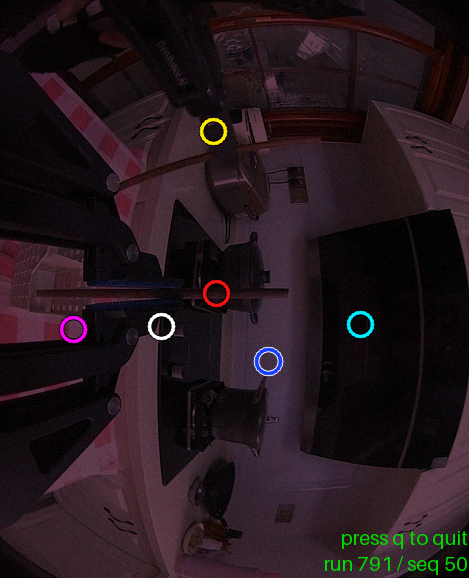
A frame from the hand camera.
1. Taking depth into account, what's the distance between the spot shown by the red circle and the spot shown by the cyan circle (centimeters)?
72.1 cm
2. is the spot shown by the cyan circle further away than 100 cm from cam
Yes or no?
no
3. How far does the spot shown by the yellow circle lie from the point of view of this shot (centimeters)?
11.6 cm
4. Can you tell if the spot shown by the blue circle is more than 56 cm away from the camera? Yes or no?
yes
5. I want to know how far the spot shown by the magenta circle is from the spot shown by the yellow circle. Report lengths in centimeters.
41.4 cm
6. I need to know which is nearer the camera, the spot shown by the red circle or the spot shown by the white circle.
the spot shown by the red circle
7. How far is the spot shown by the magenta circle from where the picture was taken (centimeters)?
34.9 cm
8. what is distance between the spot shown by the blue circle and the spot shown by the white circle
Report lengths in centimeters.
58.2 cm
